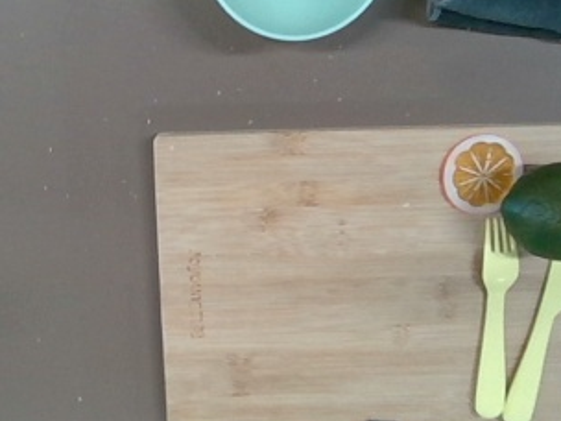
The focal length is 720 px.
Q1. Need depth of the spot at (133, 183) from the camera.
A1. 52.4 cm.

Q2. Need depth of the spot at (309, 416) from the camera.
A2. 56.9 cm.

Q3. Need depth of the spot at (30, 250) from the camera.
A3. 53.1 cm.

Q4. Need depth of the spot at (213, 279) from the camera.
A4. 53.4 cm.

Q5. Need depth of the spot at (384, 8) from the camera.
A5. 50.5 cm.

Q6. Need depth of the spot at (207, 174) from the camera.
A6. 51.3 cm.

